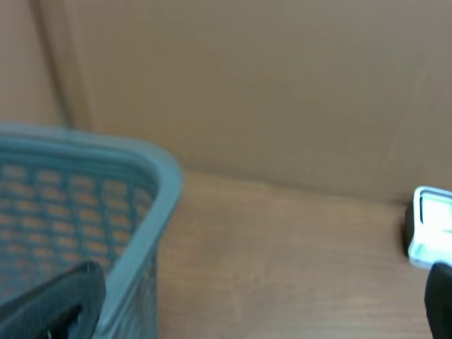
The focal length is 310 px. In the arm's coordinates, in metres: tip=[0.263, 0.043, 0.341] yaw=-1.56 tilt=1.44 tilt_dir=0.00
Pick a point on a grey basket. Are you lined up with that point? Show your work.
Grey basket: at (70, 192)
Going straight down, the gripper lands: below the picture
Error right in the picture ≈ -0.173 m
Error up in the picture ≈ 0.170 m
Picture right, in the arm's axes = (cos(yaw), sin(yaw)) = (cos(-1.56), sin(-1.56)) = (0.011, -1.000)
Picture up, in the arm's axes = (-sin(yaw), cos(yaw)) = (1.000, 0.011)
Move = error right × picture right + error up × picture up = -0.173 × (0.011, -1.000) + 0.170 × (1.000, 0.011) = (0.168, 0.175) m
Target = tip + move = (0.263, 0.043) + (0.168, 0.175) = (0.431, 0.218) m
Distance to move = √(0.168² + 0.175²) = 0.243 m
Lined up (within 0.02 m)? 0.243 ≥ 0.02, so no
